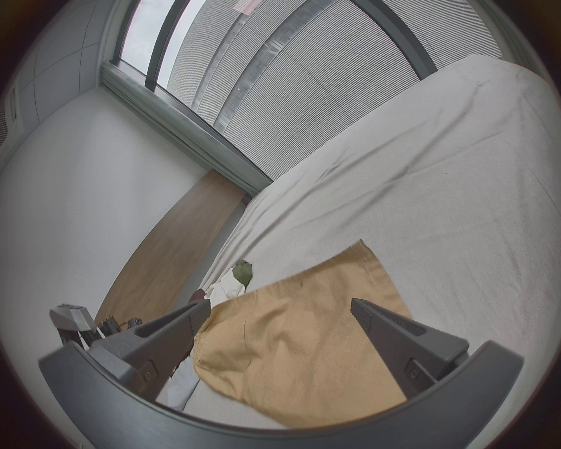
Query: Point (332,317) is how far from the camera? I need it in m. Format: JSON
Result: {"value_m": 0.183}
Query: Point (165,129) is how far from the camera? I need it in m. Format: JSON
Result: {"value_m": 1.006}
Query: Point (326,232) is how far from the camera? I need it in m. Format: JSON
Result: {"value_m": 0.317}
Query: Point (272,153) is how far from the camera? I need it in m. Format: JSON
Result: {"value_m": 1.117}
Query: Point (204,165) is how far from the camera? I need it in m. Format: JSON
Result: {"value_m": 1.230}
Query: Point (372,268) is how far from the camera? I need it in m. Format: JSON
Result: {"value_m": 0.187}
